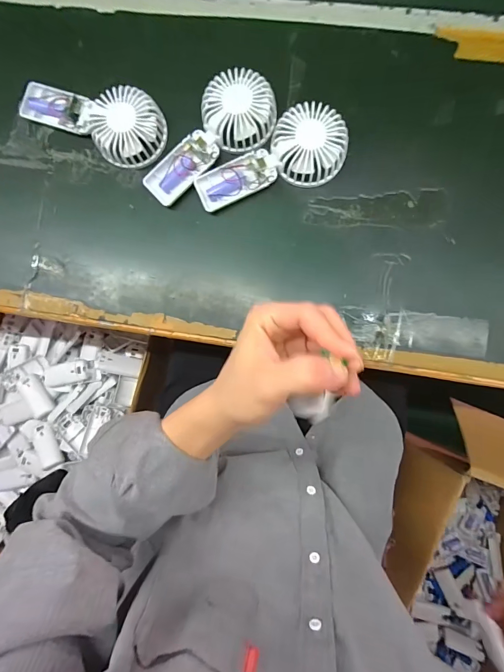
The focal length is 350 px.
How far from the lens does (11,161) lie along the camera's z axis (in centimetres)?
44.3

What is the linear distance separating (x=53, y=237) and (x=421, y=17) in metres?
0.531

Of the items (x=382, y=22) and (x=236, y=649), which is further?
(x=382, y=22)

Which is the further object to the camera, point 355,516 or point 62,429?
point 62,429

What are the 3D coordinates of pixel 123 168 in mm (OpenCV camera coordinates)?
(-162, -211, 436)

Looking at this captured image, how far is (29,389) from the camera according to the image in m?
0.713

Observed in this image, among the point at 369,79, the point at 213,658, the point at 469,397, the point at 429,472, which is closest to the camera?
the point at 213,658

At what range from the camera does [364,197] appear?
0.417m

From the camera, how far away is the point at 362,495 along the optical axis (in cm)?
44.7

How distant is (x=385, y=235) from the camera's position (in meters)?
0.416

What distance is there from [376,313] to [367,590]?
28.6 centimetres

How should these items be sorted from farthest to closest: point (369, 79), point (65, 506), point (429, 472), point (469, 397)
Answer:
point (469, 397)
point (429, 472)
point (369, 79)
point (65, 506)

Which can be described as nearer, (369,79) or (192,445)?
(192,445)

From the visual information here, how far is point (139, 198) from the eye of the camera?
434mm

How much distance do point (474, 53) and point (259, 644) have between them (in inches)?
25.71

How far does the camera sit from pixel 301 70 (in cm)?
42.4

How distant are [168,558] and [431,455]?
1.632ft

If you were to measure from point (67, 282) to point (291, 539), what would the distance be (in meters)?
0.409

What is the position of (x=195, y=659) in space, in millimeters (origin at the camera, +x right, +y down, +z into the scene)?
(-41, 233, 250)

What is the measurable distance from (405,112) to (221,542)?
54.3 cm

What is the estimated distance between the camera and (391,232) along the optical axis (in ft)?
1.363

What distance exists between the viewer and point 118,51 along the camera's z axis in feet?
1.530

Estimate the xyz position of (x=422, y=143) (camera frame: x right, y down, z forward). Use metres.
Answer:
(0.203, -0.230, 0.413)
